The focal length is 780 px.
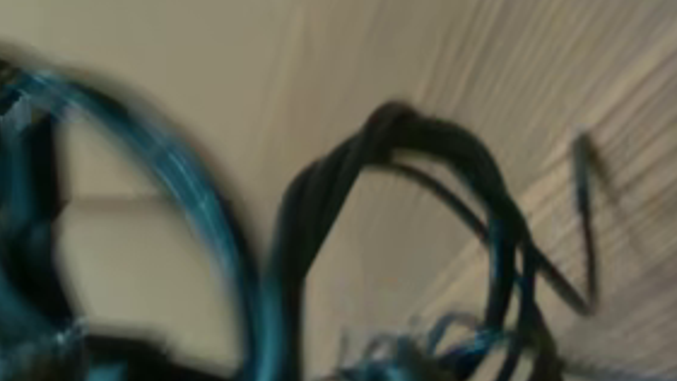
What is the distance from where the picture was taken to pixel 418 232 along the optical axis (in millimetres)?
542

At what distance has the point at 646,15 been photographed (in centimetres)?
32.7

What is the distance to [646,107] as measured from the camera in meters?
0.332

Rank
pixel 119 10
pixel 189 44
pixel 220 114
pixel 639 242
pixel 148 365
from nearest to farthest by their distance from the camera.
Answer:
pixel 148 365
pixel 639 242
pixel 119 10
pixel 189 44
pixel 220 114

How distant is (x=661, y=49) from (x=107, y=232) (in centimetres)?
94.3

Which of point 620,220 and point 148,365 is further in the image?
point 620,220

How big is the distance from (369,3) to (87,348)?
47.8cm

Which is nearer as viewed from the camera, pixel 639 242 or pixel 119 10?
pixel 639 242

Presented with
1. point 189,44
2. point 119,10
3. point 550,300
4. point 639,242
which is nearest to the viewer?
point 639,242

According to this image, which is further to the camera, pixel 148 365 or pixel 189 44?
pixel 189 44

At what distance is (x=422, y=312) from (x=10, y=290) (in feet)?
1.323

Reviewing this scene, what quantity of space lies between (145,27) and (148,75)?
84 millimetres

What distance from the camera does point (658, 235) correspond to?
1.086 feet

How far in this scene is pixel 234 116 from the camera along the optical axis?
972mm

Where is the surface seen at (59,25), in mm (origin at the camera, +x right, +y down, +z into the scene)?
(-292, -171, 776)

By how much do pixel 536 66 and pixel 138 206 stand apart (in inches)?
33.82

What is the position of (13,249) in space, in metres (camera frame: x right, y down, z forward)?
(-0.067, 0.012, 0.158)

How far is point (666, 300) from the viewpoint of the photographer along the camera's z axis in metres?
0.330

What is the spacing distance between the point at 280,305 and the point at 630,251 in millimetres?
235

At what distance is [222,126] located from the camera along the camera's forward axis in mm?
989

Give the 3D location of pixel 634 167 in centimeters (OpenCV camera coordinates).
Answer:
(12.0, -1.1, 34.1)

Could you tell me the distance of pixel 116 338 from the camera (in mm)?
168

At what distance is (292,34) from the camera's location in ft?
2.662
